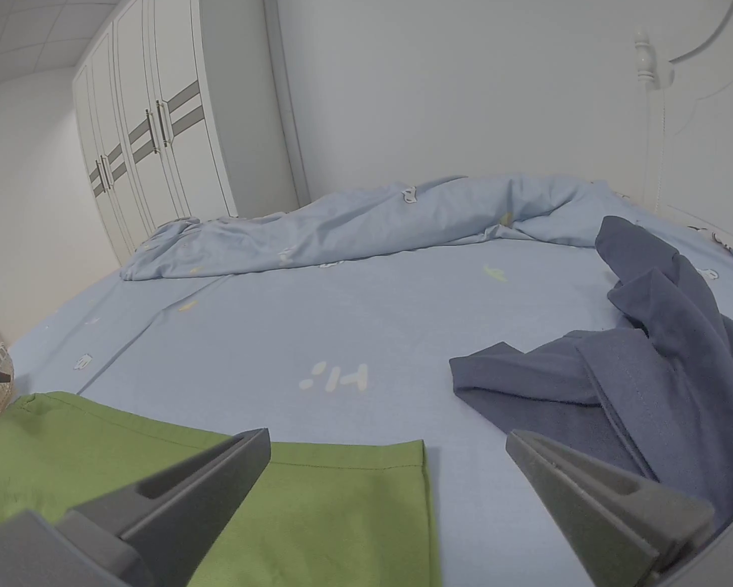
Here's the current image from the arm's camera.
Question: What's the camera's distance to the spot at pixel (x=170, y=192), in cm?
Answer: roughly 114.0 cm

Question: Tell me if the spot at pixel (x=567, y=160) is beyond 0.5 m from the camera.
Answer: yes

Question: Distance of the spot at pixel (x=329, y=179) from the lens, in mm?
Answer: roughly 1397 mm

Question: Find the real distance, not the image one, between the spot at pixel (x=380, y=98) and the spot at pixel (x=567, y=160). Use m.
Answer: roughly 0.955 m

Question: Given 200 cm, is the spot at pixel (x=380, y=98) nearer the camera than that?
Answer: yes

